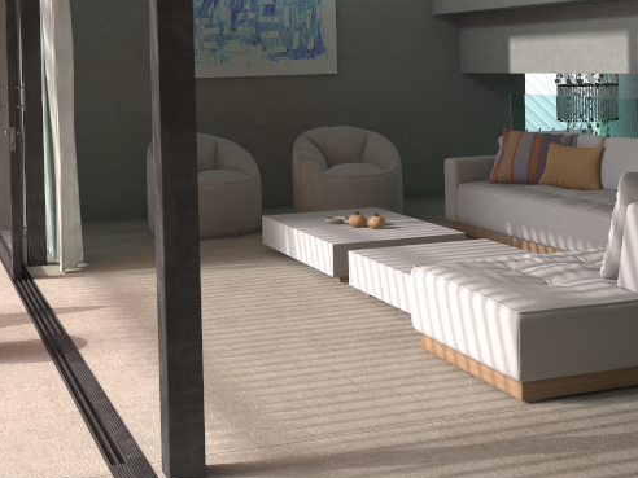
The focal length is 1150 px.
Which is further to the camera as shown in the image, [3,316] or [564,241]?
[564,241]

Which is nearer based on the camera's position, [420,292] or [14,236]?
[420,292]

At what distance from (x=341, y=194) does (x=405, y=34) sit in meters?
2.39

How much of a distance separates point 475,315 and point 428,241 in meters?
2.43

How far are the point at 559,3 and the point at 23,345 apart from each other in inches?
209

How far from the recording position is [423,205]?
10.6 m

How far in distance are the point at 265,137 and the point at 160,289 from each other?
6764 mm

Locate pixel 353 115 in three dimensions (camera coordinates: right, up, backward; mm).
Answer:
(326, 1163, -10808)

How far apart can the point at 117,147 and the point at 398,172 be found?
2.52 m

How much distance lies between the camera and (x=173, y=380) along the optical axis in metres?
3.85

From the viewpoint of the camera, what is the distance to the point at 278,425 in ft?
14.6

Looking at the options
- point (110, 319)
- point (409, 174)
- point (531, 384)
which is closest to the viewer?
point (531, 384)

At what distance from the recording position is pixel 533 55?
983 cm

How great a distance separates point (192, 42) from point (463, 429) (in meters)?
1.76

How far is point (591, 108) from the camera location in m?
9.98

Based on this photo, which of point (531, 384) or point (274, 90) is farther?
point (274, 90)

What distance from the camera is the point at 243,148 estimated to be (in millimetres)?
9590

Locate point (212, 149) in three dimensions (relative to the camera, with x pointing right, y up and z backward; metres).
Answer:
(-0.89, 0.74, -9.54)

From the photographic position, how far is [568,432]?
430 cm

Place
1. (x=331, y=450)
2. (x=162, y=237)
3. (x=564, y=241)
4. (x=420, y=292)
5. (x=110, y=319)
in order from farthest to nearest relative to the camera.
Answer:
(x=564, y=241), (x=110, y=319), (x=420, y=292), (x=331, y=450), (x=162, y=237)

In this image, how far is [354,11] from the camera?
10664mm

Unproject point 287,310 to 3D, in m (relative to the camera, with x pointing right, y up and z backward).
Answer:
(-0.18, -0.38, -6.41)

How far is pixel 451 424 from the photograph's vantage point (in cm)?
442
